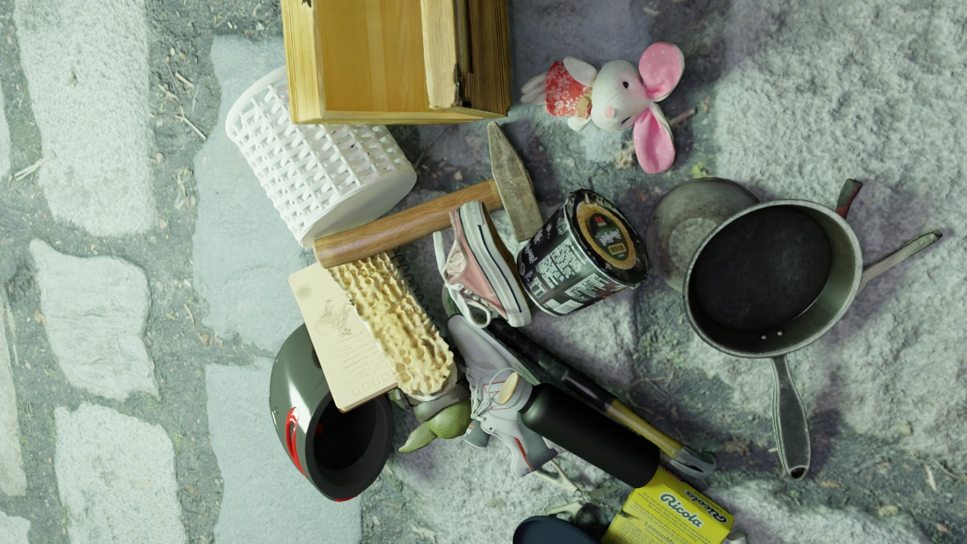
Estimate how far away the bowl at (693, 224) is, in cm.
80.0
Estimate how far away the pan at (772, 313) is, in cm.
77.2
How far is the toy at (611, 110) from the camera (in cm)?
81.3
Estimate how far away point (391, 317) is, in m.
0.895
